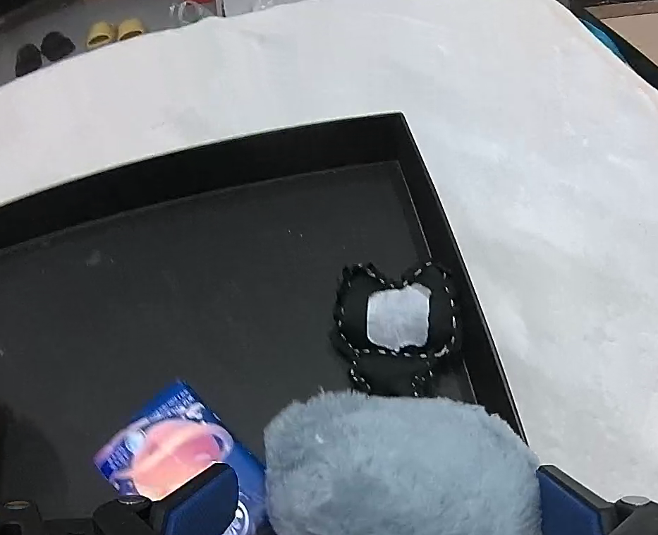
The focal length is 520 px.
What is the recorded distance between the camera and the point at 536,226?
0.895ft

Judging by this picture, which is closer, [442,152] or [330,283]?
[330,283]

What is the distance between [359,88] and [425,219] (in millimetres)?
174

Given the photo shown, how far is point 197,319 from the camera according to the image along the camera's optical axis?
25.2 cm

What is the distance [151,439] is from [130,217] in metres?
0.162

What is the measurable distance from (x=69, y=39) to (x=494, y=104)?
1.981 metres

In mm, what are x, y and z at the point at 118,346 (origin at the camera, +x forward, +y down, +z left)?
(247, 36, 106)

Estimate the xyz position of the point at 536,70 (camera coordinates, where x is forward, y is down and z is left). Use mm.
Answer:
(392, -168, -165)

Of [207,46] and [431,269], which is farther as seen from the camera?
[207,46]

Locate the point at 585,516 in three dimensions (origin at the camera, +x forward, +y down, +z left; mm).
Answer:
(88, 49, -51)

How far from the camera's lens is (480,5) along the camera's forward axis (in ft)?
1.629

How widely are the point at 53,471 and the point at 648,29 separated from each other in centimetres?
64.5

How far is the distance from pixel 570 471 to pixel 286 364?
13.0 centimetres

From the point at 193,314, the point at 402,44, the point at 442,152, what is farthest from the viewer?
the point at 402,44

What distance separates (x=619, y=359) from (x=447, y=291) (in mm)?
87

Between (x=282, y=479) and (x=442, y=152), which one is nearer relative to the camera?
(x=282, y=479)

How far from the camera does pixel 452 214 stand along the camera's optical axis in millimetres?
287

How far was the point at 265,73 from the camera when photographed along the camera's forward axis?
435 millimetres

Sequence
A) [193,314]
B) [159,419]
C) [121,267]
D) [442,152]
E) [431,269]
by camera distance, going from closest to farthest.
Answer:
[159,419]
[431,269]
[193,314]
[121,267]
[442,152]

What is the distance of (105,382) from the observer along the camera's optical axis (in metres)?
0.234

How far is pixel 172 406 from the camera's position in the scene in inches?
7.80

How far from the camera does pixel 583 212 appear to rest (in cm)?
27.7

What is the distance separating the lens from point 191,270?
0.895 ft
